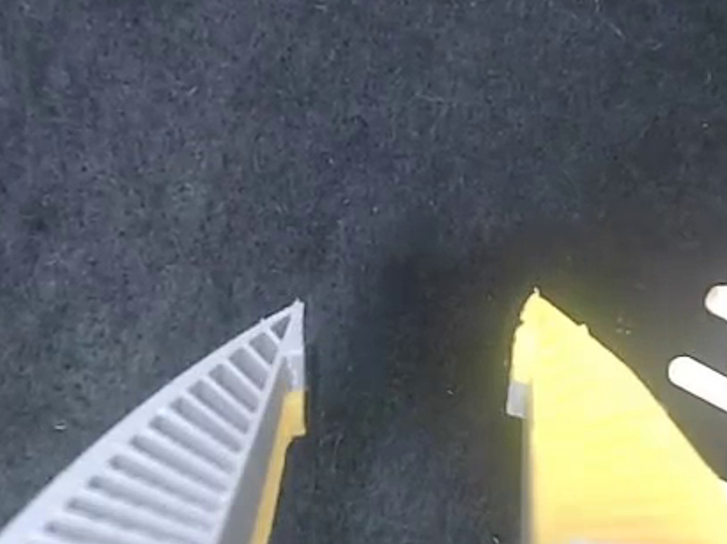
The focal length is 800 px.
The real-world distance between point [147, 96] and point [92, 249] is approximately 28 mm.
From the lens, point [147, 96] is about 135 mm away.
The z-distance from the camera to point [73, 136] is 137 mm.
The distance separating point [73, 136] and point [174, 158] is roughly 17 mm.
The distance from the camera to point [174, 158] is 137 mm.
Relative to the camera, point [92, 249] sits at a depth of 140 mm.
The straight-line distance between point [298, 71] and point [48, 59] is 41 mm.
